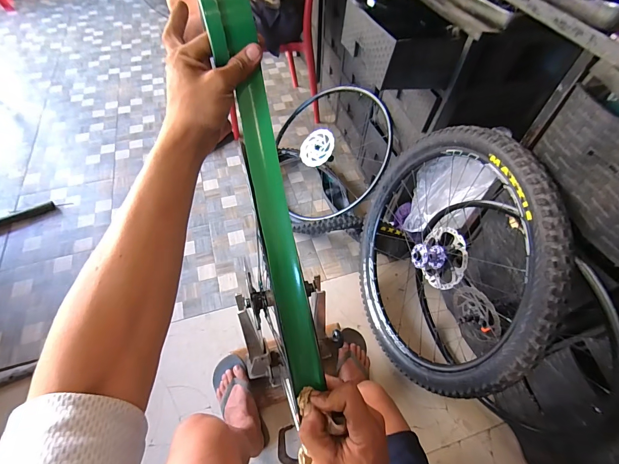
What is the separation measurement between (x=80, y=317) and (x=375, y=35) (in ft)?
2.91

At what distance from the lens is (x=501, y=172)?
679 millimetres

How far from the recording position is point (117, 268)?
0.25 meters

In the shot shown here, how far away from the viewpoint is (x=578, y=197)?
0.59 meters

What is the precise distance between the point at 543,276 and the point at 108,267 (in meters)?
0.67

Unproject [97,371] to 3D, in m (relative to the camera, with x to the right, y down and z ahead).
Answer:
(-0.150, 0.099, 0.224)

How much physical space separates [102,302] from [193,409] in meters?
0.89

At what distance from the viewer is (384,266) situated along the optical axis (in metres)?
1.21

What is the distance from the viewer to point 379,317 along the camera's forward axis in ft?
3.46

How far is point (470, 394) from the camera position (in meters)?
0.70

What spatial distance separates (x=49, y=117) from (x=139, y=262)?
83.76 inches

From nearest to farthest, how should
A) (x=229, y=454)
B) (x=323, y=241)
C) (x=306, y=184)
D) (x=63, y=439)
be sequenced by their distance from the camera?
1. (x=63, y=439)
2. (x=229, y=454)
3. (x=323, y=241)
4. (x=306, y=184)

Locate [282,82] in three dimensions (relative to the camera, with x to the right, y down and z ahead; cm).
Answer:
(-17.3, -95.5, 203.3)

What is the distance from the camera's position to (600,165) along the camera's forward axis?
0.55m

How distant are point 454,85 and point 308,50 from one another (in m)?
0.81

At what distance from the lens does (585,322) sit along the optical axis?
669 millimetres

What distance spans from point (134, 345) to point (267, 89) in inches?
78.33

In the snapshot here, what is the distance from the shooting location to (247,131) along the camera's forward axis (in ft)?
1.11

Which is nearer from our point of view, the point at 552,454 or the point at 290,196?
the point at 552,454

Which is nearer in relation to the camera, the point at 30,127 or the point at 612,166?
the point at 612,166

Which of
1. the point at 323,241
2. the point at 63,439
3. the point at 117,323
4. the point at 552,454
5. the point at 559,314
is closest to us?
the point at 63,439

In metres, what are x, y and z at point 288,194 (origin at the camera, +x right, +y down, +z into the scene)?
(-0.099, -0.174, 1.473)

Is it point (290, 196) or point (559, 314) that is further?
point (290, 196)
